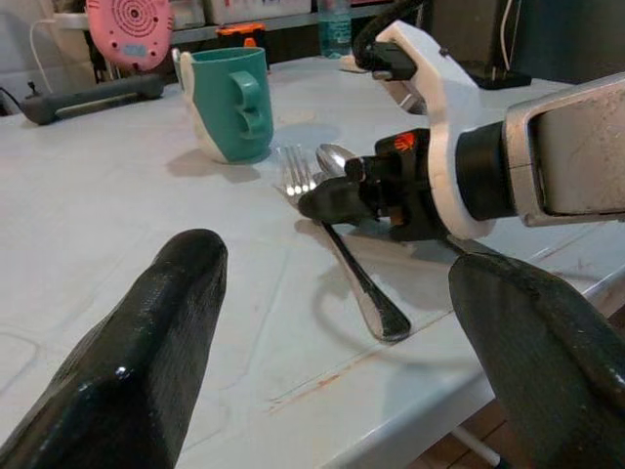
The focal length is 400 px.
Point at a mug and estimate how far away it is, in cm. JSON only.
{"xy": [225, 83], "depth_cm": 33.0}
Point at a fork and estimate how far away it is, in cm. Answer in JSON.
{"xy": [387, 322], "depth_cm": 19.8}
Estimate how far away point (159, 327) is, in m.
0.062
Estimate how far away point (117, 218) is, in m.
0.313
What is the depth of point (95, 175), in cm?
39.3
